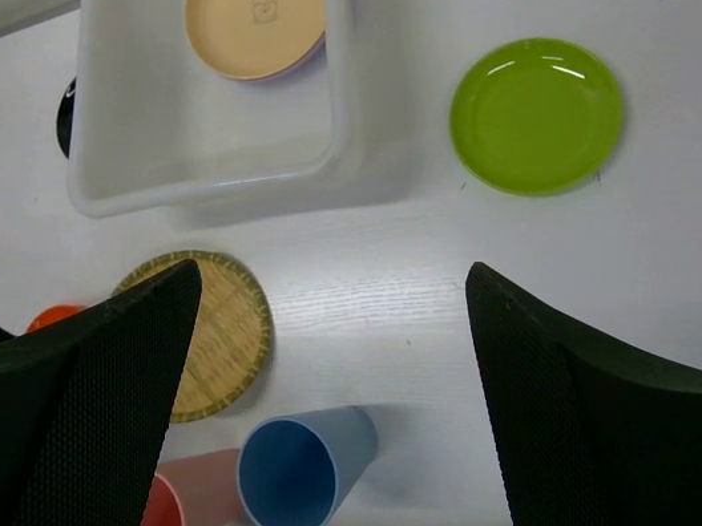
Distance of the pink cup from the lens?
17.3 inches.
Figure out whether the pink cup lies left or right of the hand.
Left.
